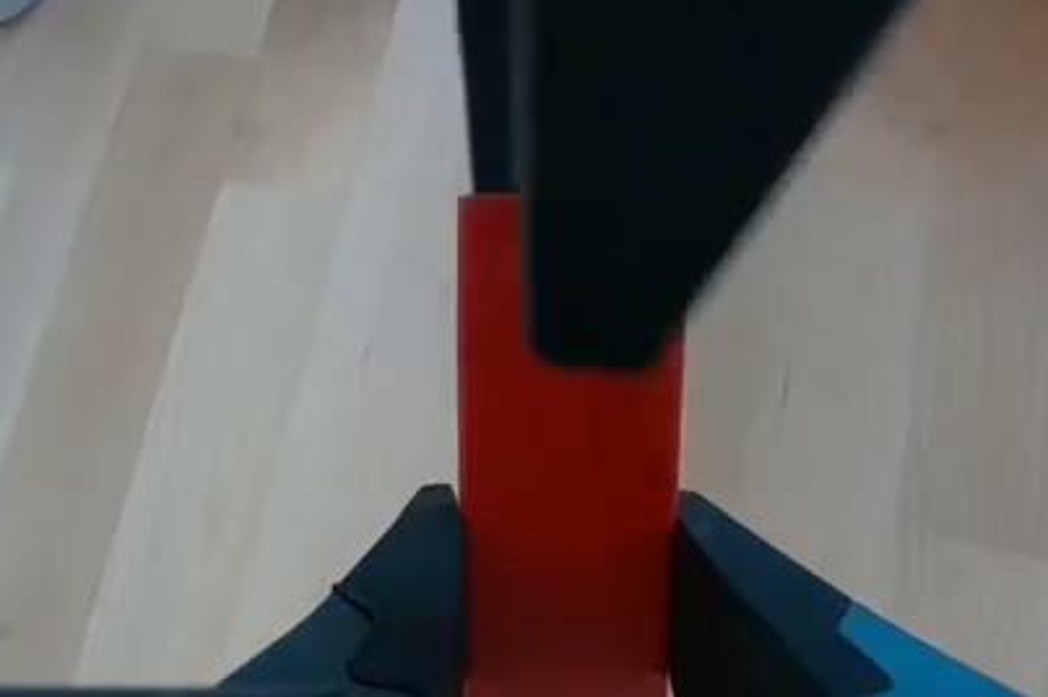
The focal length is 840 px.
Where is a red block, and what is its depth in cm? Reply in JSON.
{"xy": [563, 430], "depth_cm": 8.9}
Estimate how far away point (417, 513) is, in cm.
9.4
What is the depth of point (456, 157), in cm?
30.4
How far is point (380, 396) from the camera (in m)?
0.288
